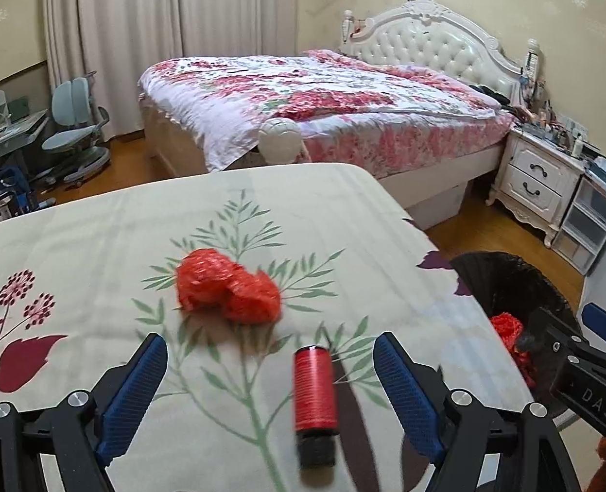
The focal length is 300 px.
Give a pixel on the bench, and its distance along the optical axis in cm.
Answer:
(86, 256), 24.7 cm

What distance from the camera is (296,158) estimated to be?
24.84 inches

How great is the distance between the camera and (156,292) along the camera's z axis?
21.9 cm

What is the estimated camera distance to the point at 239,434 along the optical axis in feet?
0.47

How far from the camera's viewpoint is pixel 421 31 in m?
1.84

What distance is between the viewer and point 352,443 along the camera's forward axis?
143mm

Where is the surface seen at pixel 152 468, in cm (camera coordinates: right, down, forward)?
(-8.0, 12.4, 11.6)

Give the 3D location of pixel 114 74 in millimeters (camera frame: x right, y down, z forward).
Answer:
(-1592, -1548, 1926)

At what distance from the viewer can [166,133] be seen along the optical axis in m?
1.48

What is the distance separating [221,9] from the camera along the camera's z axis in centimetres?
212.6

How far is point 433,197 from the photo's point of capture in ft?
4.18

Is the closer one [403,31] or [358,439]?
[358,439]

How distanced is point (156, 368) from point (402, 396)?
3.53 inches

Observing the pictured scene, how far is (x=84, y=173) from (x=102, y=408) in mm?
2329

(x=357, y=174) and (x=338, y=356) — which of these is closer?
(x=338, y=356)

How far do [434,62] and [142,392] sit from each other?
2603 mm

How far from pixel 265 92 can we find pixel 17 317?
0.77 m

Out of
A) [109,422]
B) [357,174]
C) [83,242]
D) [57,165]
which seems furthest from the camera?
[57,165]
